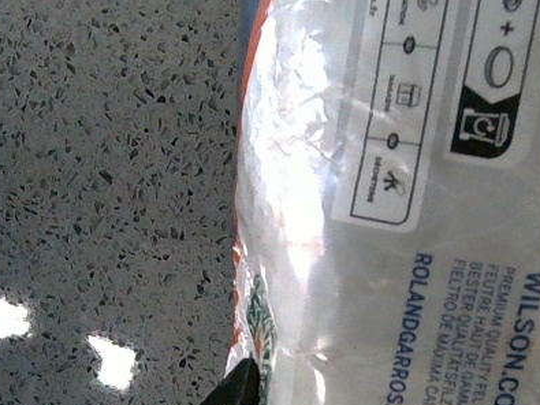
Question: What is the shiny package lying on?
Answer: The package is lying on a speckled grey surface.

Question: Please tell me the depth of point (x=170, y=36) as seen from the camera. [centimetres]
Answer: 14.9

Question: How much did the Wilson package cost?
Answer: Can't tell from the photo.

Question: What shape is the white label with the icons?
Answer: Rectangular with rounded corners.

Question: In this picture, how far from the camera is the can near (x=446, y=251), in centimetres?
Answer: 6.0

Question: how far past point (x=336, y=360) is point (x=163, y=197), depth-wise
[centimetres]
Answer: 8.7

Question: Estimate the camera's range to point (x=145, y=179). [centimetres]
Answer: 15.3

